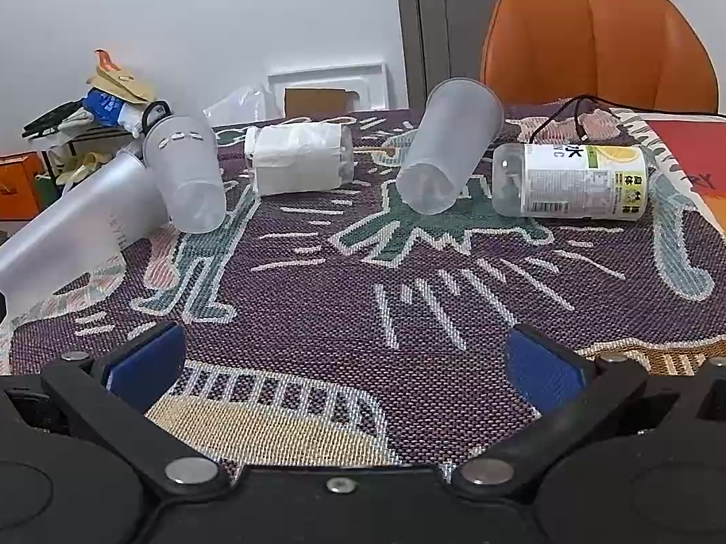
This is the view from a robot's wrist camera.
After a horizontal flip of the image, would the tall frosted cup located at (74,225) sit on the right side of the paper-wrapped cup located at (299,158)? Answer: yes
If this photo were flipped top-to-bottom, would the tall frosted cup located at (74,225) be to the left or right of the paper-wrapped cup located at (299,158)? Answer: left
